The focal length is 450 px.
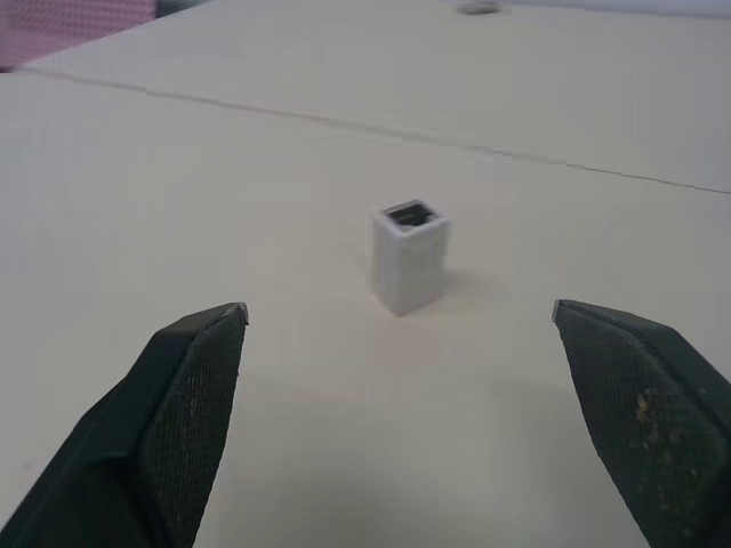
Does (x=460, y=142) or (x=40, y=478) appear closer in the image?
(x=40, y=478)

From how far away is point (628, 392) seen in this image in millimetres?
73

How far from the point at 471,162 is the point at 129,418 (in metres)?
0.202

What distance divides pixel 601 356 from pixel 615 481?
0.070 ft

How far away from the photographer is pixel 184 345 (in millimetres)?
72

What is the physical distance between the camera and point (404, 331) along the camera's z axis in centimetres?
14.5

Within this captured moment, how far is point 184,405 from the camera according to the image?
0.067 metres

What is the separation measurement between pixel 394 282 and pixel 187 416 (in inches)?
3.42

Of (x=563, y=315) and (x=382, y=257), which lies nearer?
(x=563, y=315)

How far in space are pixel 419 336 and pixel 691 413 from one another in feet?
0.288

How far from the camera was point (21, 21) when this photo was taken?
76.2cm

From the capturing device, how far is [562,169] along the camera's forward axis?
0.727ft

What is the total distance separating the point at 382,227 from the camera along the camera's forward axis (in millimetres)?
140

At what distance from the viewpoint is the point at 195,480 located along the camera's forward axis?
0.070 m

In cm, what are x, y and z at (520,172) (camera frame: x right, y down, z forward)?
(7.5, -5.0, 21.9)

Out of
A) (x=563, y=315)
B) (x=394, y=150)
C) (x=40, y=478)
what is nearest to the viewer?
(x=40, y=478)

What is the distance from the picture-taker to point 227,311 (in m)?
0.091

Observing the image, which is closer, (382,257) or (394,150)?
(382,257)

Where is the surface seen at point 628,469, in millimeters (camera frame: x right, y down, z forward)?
(43, 32, 73)

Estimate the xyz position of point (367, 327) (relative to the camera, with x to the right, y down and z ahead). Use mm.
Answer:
(0, 17, 147)

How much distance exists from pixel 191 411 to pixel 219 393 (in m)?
0.013

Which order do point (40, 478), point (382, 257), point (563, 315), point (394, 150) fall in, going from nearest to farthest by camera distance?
1. point (40, 478)
2. point (563, 315)
3. point (382, 257)
4. point (394, 150)
